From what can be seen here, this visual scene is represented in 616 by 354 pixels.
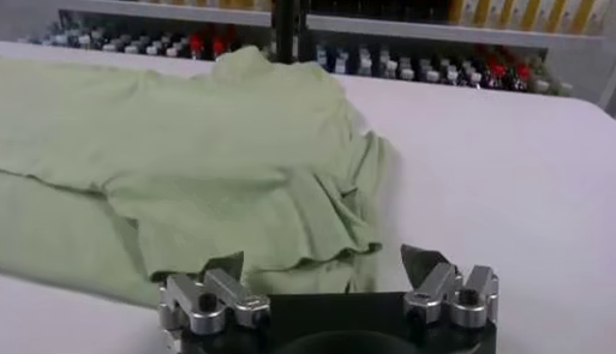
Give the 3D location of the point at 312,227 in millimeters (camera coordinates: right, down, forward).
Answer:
(4, 35, 278)

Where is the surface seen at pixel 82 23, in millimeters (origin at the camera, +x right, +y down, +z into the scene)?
(-842, -573, 1461)

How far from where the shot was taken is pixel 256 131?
0.400 metres

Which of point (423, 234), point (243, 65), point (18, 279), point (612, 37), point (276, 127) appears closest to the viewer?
point (18, 279)

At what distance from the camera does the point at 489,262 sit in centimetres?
27.0

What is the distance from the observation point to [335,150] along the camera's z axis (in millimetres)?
375

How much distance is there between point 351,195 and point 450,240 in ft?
0.270

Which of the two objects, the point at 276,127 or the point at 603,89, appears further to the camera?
the point at 603,89

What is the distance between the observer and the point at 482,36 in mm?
1176

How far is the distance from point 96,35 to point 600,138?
1475mm

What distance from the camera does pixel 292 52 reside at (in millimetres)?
1196

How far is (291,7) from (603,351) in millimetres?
1094

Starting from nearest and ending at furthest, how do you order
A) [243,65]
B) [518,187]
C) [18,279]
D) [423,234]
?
[18,279] < [423,234] < [518,187] < [243,65]

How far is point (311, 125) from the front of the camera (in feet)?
1.359

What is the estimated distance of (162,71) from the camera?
21.03 inches

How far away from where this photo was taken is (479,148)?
1.316 ft

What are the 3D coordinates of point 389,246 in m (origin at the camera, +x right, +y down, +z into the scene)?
(0.058, 0.049, 0.277)

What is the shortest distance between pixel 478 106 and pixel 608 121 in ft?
0.510

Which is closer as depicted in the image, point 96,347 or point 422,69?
point 96,347

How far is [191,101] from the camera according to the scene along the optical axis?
44.7 cm

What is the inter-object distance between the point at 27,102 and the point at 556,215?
0.533 m

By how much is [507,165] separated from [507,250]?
0.416 feet

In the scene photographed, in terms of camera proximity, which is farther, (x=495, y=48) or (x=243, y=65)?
(x=495, y=48)
